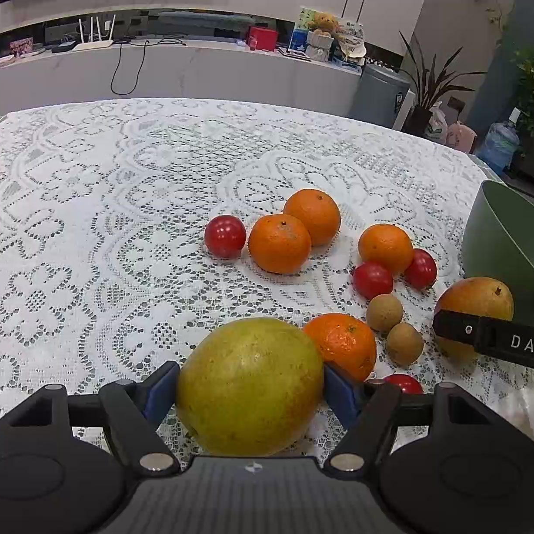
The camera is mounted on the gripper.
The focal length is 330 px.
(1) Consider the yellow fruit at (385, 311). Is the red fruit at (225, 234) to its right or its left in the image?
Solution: left
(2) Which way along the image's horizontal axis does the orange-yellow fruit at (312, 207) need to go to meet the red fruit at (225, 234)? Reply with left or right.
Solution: left
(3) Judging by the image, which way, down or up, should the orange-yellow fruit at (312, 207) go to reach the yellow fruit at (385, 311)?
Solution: down
